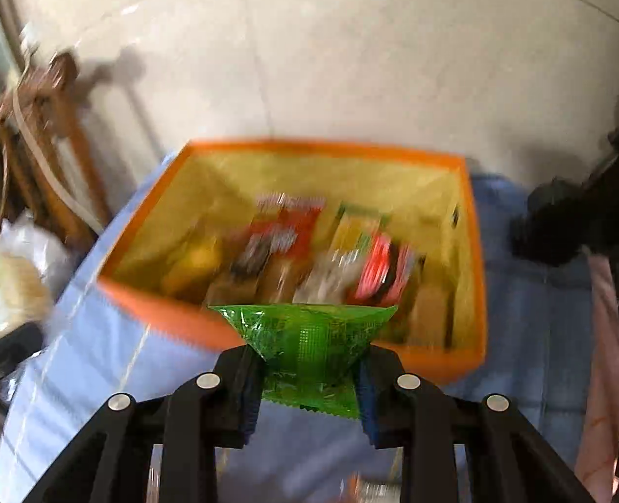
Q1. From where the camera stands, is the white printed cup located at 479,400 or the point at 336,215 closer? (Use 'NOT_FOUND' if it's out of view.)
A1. NOT_FOUND

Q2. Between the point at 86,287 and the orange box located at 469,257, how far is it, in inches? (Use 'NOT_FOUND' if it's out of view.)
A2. 19.8 in

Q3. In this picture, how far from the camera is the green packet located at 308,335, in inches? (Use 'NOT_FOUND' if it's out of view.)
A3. 3.4 in

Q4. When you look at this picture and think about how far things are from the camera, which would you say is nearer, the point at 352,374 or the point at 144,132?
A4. The point at 352,374

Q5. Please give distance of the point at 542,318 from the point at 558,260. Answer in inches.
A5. 3.4 in

